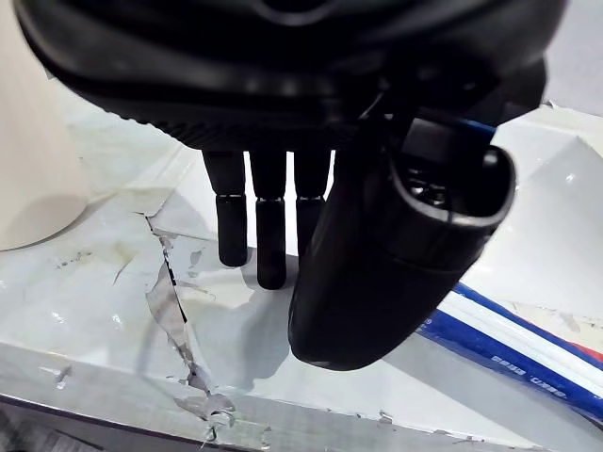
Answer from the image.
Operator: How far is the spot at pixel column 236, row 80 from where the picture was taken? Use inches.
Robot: Approx. 1.7 inches.
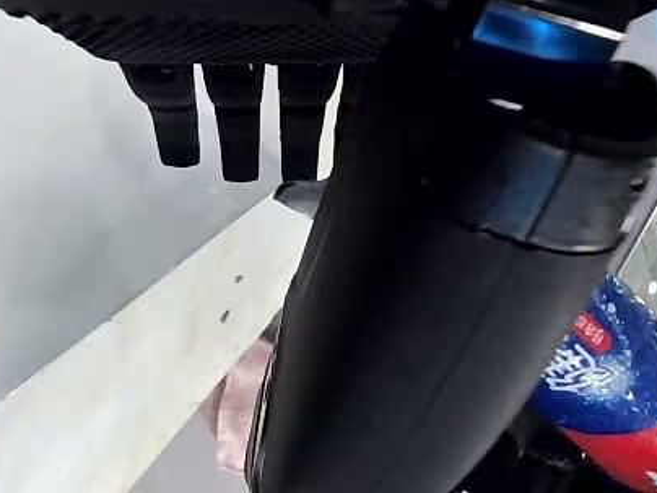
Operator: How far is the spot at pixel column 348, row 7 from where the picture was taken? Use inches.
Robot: Approx. 2.4 inches.
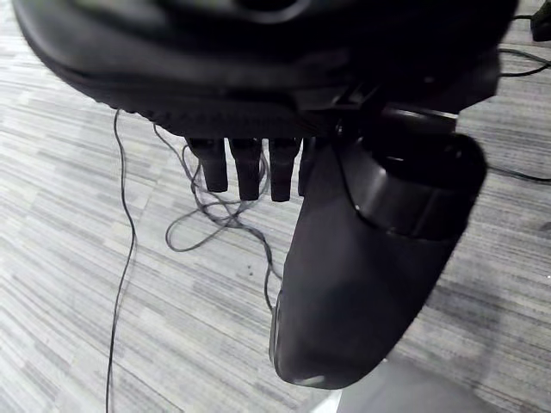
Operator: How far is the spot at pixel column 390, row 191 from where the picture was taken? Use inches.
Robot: Approx. 2.0 inches.
